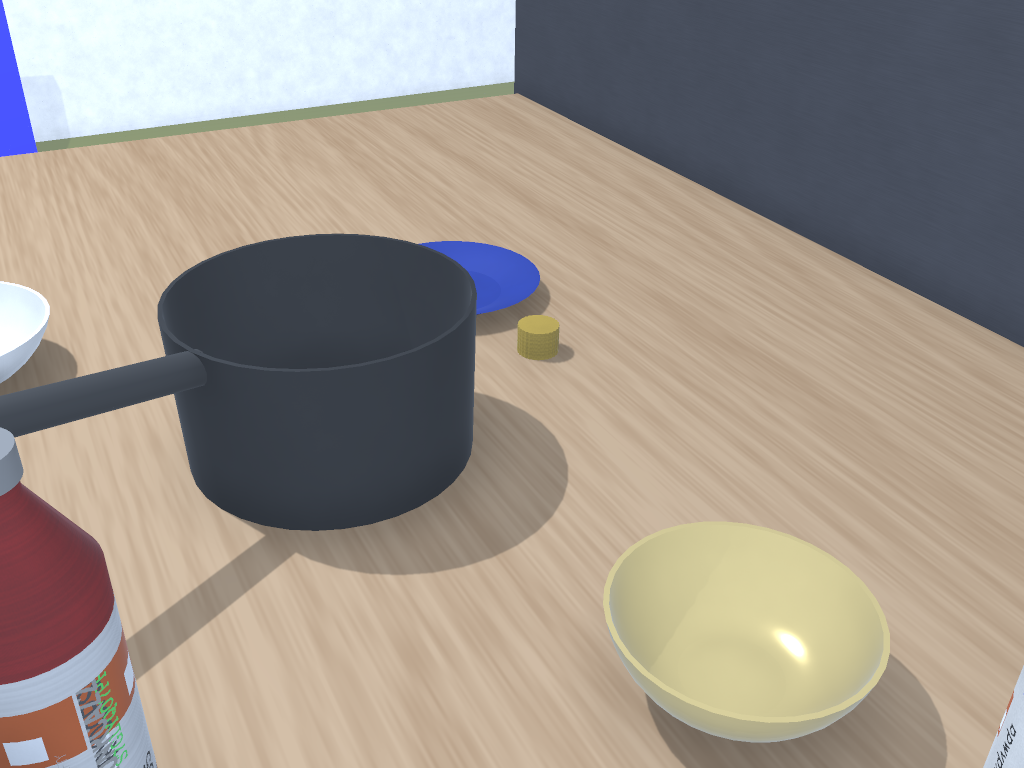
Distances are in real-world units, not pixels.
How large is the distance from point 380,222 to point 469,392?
45.0 cm

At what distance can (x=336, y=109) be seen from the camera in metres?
3.984

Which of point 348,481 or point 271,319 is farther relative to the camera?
point 271,319

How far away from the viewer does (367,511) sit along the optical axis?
24.06 inches

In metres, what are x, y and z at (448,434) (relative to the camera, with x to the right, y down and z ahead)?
(-0.040, 0.032, 0.630)

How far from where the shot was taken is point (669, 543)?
54.1cm

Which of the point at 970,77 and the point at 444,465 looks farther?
the point at 970,77

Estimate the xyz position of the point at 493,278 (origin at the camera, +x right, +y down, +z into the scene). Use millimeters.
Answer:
(-17, -98, 921)

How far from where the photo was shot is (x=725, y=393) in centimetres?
76.0

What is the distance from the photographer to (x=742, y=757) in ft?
1.550

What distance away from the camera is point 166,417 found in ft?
2.354

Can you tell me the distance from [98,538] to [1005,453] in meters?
0.606

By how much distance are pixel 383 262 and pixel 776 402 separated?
312mm

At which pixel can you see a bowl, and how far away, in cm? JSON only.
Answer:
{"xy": [745, 630], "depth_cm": 53.7}

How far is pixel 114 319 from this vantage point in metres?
0.847

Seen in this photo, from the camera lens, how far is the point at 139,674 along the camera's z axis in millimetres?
510

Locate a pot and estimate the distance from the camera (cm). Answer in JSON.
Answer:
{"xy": [303, 418], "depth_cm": 56.6}

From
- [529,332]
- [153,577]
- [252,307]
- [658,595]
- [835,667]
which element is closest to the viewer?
[835,667]

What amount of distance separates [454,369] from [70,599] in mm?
294
